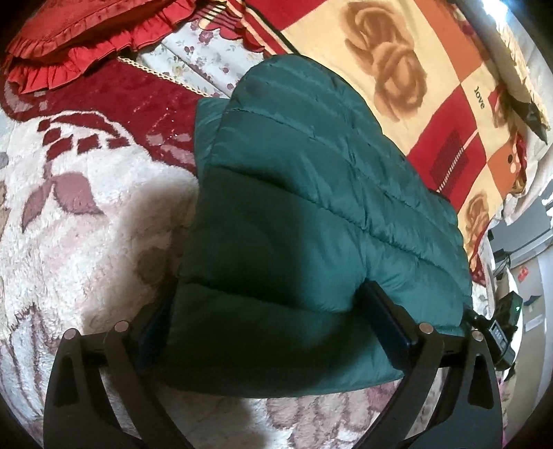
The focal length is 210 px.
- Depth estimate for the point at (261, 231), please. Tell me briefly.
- Around 3.2 inches.
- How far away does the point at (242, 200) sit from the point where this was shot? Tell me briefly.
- Estimated at 3.3 inches.
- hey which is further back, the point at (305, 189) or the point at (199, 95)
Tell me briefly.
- That's the point at (199, 95).
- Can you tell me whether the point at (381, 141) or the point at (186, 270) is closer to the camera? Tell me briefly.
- The point at (186, 270), it seems.
